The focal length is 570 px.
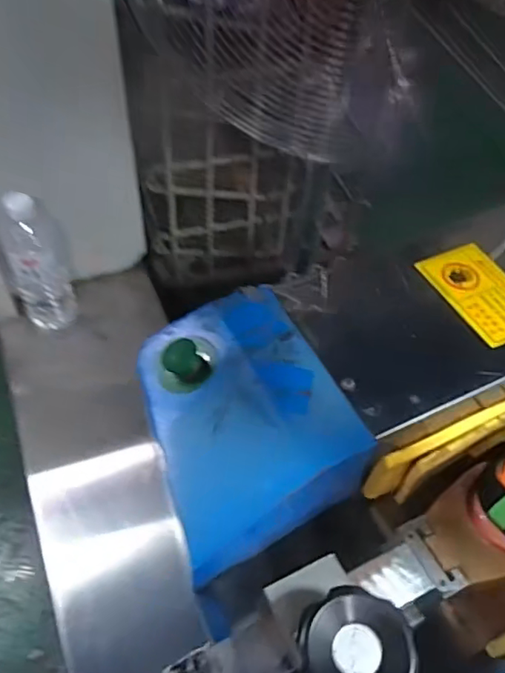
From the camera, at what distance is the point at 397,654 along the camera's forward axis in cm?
35.8

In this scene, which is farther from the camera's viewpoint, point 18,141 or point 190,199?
point 190,199

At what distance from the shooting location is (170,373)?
1.661 feet

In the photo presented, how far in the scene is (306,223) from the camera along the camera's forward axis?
4.213ft

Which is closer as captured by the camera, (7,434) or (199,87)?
(7,434)

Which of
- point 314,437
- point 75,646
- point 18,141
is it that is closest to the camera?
point 314,437

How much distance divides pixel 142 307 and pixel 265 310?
14.08 inches

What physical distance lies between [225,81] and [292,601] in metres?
1.007

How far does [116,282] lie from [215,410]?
434mm

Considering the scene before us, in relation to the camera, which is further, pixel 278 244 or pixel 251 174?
pixel 278 244

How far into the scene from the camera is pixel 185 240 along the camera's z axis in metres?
1.452

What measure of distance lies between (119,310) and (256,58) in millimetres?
624

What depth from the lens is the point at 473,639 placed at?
46.7 centimetres

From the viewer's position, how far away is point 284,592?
1.346 ft

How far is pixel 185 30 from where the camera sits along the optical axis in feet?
3.504

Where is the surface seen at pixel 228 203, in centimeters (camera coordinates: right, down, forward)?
(-5.9, -32.8, 141.5)

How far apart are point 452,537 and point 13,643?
0.472 metres

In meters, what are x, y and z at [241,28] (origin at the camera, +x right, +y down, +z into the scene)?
(-0.021, -0.590, 1.104)

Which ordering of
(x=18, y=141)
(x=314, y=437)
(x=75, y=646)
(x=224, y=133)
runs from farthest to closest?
(x=224, y=133), (x=18, y=141), (x=75, y=646), (x=314, y=437)

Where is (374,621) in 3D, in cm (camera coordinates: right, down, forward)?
(7.8, 18.1, 36.5)

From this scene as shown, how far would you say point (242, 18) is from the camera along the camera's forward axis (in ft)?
3.580

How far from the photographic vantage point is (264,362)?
513 millimetres

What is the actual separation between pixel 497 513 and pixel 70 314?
0.605 metres
